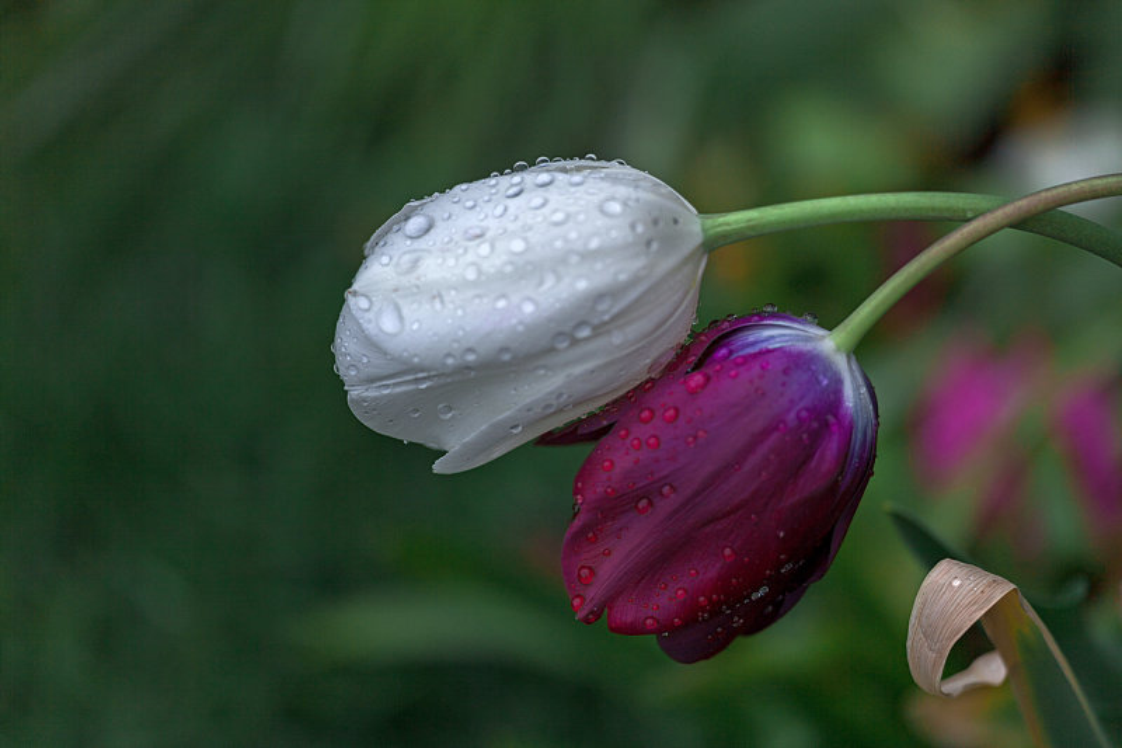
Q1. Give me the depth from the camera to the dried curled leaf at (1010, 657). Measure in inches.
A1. 10.9

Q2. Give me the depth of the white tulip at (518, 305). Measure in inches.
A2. 9.5

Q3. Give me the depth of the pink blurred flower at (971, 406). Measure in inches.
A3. 19.7

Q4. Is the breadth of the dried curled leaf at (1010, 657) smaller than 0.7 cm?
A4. nope

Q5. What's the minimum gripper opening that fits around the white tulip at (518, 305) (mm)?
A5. 36

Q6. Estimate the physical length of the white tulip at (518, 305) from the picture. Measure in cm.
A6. 5.4

